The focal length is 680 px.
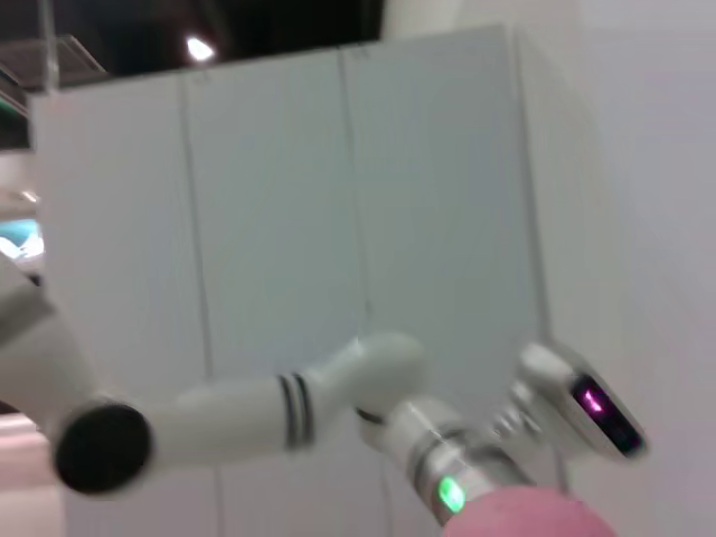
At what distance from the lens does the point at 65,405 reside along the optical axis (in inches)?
18.99

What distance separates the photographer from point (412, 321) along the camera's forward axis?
1.283 metres

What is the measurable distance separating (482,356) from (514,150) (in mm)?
390

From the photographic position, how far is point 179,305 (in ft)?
4.448

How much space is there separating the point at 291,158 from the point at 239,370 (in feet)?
1.416

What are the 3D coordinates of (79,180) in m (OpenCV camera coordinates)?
(-0.583, -0.184, 1.397)

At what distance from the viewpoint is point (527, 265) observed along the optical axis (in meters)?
1.260

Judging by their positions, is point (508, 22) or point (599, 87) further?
point (508, 22)

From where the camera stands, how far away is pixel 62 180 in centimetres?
140.2

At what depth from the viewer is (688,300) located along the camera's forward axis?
2.370 feet

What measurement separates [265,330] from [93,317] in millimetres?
359

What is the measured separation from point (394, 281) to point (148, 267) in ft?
1.636

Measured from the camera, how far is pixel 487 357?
4.128 feet

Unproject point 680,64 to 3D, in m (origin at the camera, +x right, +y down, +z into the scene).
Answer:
(0.323, -0.211, 0.701)

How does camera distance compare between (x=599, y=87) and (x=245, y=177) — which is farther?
(x=245, y=177)

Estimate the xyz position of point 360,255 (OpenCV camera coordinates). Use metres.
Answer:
(-0.009, -0.029, 1.304)

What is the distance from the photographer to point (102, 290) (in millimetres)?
1380

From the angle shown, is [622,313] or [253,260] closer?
[622,313]

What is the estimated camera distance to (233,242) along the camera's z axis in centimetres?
134.4

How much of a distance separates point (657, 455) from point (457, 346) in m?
0.483

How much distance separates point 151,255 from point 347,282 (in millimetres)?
403
